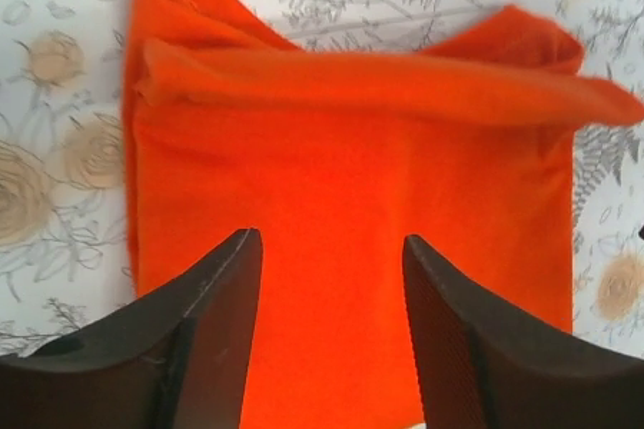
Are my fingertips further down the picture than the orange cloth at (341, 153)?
Yes.
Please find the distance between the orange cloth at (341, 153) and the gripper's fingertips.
8.5cm.
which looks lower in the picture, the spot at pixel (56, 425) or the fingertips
The spot at pixel (56, 425).
